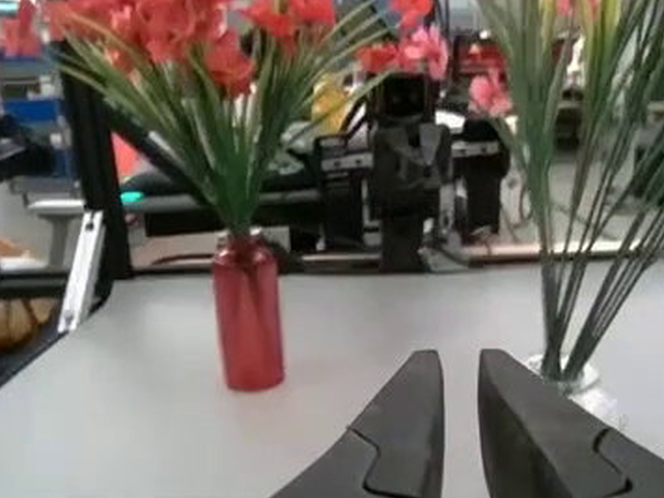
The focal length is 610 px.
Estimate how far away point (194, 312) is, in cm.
67.0
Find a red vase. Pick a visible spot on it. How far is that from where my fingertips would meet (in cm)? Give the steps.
Where the fingertips would meet: at (456, 379), depth ~ 10.9 cm
Red vase: at (249, 318), depth ~ 49.3 cm
Forward = object depth - fingertip depth = 49.3 - 10.9 = 38.4 cm
Right of the fingertips ~ -13.1 cm
Down from the fingertips ~ 1.6 cm
Total distance = sqrt(forward**2 + right**2 + down**2) = sqrt(38.4**2 + (-13.1)**2 + 1.6**2) = 40.6 cm
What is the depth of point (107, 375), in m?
0.53
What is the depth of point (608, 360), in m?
0.54
